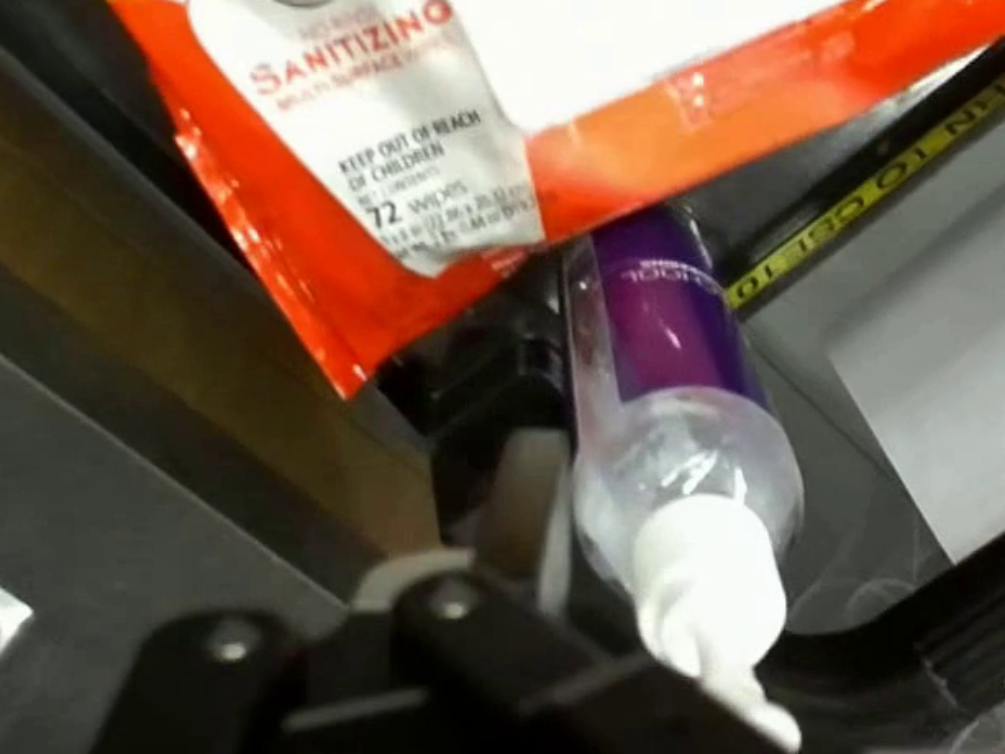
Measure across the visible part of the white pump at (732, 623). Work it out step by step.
Physical size ~ 2.6 cm
Endpoints: (637, 633), (784, 618)
Apparent size = sqrt((784 - 637)**2 + (633 - 618)**2) = 148 px
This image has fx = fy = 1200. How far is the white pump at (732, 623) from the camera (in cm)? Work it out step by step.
Depth = focal length * physical size / apparent size = 1200 * 2.6 / 148 = 21.1 cm
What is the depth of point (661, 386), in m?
0.256
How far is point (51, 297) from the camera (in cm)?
38.1
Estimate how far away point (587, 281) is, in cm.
31.6
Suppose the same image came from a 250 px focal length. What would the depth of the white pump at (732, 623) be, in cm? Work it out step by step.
Depth = focal length * physical size / apparent size = 250 * 2.6 / 148 = 4.4 cm
